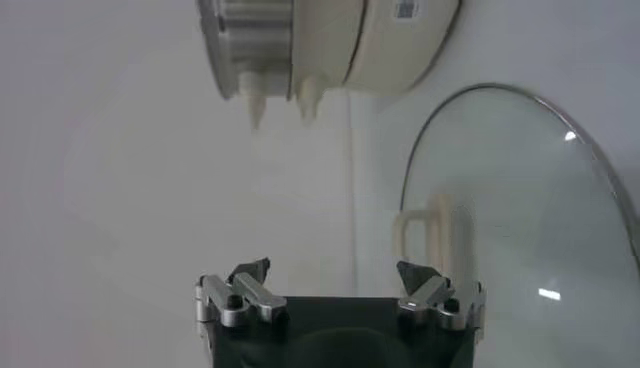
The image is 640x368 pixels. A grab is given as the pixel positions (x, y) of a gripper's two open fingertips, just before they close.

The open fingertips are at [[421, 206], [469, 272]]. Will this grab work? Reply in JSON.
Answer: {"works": true}

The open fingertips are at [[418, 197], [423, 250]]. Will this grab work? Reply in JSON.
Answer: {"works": true}

